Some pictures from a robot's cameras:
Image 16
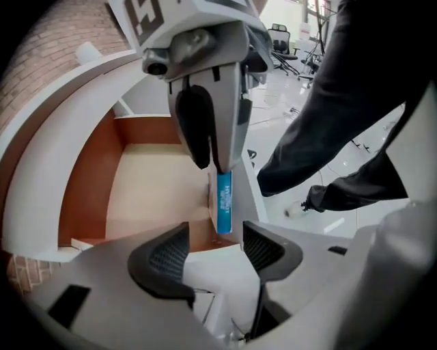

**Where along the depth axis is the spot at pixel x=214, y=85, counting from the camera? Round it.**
The camera is 7 centimeters from the spot at pixel x=214, y=85.

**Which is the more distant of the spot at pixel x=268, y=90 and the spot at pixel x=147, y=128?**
The spot at pixel x=268, y=90, I'd say.

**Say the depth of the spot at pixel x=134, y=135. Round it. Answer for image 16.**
It's about 25 centimeters away.

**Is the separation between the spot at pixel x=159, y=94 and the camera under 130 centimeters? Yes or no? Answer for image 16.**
yes

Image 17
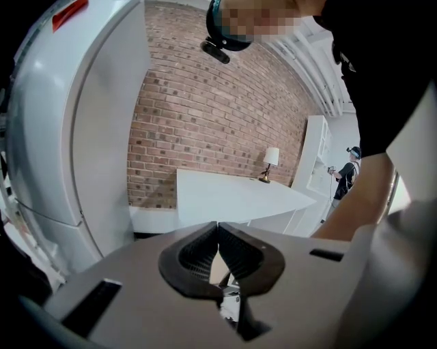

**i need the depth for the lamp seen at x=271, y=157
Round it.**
I'd estimate 100 centimeters.

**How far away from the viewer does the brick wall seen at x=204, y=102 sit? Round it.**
Close to 71 centimeters.

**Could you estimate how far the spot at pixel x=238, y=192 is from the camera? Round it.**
I'd say 63 centimeters.

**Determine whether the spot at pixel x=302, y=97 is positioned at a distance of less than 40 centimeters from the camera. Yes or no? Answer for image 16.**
no

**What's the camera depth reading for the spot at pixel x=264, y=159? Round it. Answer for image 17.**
105 centimeters, roughly.

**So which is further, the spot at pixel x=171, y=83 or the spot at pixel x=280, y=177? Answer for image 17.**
Probably the spot at pixel x=280, y=177.

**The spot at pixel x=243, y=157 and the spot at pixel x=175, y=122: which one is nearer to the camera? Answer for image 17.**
The closer one is the spot at pixel x=175, y=122.

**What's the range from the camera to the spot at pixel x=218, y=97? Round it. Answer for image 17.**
Its depth is about 74 centimeters.

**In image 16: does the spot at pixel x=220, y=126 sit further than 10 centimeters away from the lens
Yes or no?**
no

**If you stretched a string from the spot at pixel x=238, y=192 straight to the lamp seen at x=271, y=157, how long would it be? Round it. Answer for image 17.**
Roughly 63 centimeters in a straight line.

